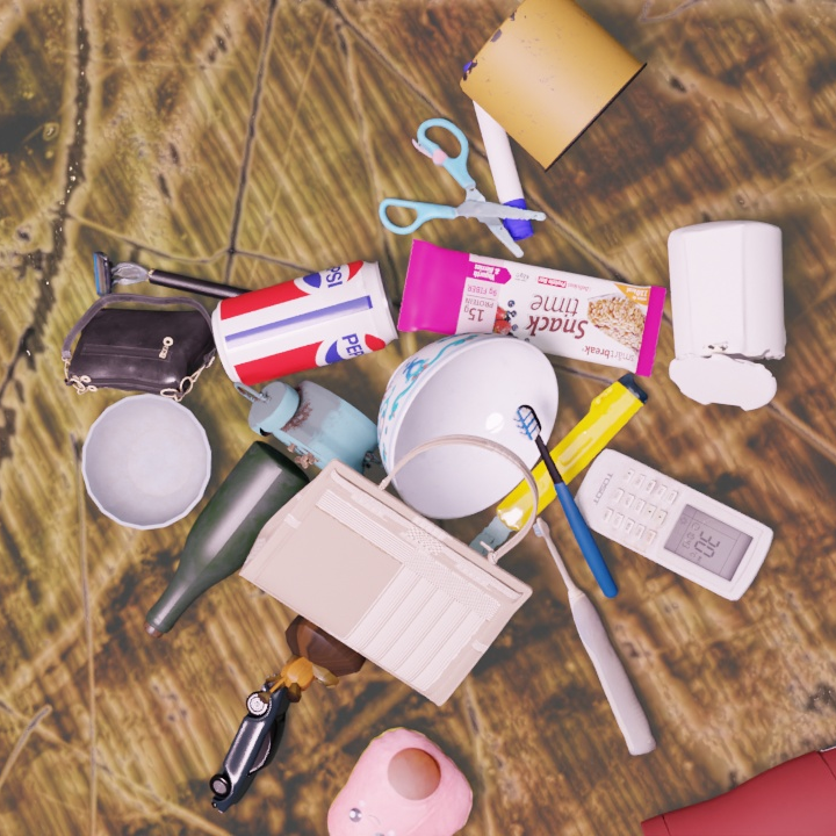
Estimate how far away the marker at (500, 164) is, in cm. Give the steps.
Edges: (483, 109), (517, 242)
Real size across the view ~ 10.6 cm
Apparent size = sqrt((517 - 483)**2 + (242 - 109)**2) = 137 px
Focal length ~ 1070 px
Distance from the camera = focal length * real size / apparent size = 1070 * 10.6 / 137 = 82.8 cm
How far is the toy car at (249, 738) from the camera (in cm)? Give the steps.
Edges: (279, 686), (221, 812)
Real size across the view ~ 10.8 cm
Apparent size = sqrt((279 - 221)**2 + (812 - 686)**2) = 139 px
Distance from the camera = focal length * real size / apparent size = 1070 * 10.8 / 139 = 83.1 cm
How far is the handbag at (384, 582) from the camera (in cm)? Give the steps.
Edges: (290, 499), (499, 633)
Real size across the view ~ 17.2 cm
Apparent size = sqrt((499 - 290)**2 + (633 - 499)**2) = 248 px
Distance from the camera = focal length * real size / apparent size = 1070 * 17.2 / 248 = 74.2 cm
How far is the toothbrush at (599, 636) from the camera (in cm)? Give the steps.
Edges: (545, 522), (647, 754)
Real size across the view ~ 18.9 cm
Apparent size = sqrt((647 - 545)**2 + (754 - 522)**2) = 253 px
Distance from the camera = focal length * real size / apparent size = 1070 * 18.9 / 253 = 79.9 cm
